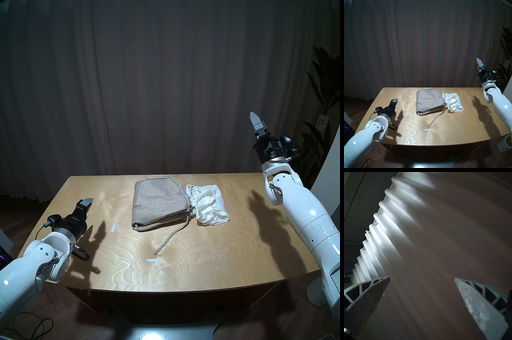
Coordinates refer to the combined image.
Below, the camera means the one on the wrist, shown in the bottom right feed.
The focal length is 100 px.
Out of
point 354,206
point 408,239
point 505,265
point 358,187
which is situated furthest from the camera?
point 354,206

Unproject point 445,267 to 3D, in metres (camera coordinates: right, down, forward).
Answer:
(0.163, 0.104, 0.878)

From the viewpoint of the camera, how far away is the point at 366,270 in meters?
1.718

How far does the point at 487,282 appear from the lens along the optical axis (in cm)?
70.0

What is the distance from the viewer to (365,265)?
1.734m

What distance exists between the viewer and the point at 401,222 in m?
1.233

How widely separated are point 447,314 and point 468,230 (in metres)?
0.769

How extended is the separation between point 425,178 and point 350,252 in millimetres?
3719

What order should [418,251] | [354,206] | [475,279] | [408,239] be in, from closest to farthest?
[475,279], [418,251], [408,239], [354,206]

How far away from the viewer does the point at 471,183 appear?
2.476 feet

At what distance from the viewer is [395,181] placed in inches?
51.82

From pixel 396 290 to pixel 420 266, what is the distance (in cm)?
51.7

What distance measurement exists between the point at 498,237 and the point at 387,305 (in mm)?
1542

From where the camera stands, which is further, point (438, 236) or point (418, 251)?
point (418, 251)

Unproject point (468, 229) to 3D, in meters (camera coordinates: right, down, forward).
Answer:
(0.332, -0.212, 0.774)

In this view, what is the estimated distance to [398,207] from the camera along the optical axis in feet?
4.316

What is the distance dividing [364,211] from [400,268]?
290.3 centimetres

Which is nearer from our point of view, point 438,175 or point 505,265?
point 505,265

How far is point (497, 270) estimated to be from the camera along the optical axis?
0.667 meters

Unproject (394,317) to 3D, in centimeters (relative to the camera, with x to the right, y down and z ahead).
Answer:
(-44.5, 84.7, 125.0)

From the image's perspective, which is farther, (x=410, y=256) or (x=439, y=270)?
(x=410, y=256)

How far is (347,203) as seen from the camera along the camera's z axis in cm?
234.3

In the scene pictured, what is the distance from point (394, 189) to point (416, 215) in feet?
2.574
